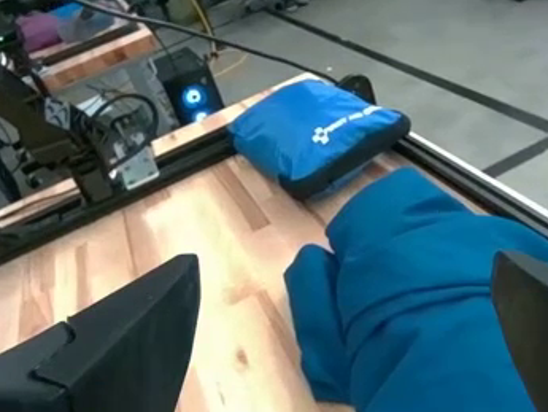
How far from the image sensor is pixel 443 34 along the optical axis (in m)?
3.21

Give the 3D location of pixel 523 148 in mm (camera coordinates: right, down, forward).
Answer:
(1009, -231, 2018)

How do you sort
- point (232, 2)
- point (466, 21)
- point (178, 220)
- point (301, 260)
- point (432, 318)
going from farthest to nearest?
point (232, 2), point (466, 21), point (178, 220), point (301, 260), point (432, 318)

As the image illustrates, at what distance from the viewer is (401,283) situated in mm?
362

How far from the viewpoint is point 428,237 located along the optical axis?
0.39 meters

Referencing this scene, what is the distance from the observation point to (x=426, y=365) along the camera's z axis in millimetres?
309

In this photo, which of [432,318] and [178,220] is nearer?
[432,318]

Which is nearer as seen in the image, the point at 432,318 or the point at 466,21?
the point at 432,318

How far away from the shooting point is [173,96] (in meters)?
2.48

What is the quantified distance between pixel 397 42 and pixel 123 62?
86.24 inches

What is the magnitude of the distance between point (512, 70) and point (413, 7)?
1458mm

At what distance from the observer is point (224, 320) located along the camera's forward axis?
51.1 cm

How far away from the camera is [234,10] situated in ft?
16.67

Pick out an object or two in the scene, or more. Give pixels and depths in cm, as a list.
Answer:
- teal garment (470, 307): 32.9 cm

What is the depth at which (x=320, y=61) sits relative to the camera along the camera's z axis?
3.49 meters

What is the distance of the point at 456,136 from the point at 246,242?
1883 millimetres

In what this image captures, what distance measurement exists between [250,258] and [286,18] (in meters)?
4.36

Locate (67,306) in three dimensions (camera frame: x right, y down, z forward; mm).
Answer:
(-237, 115, 614)
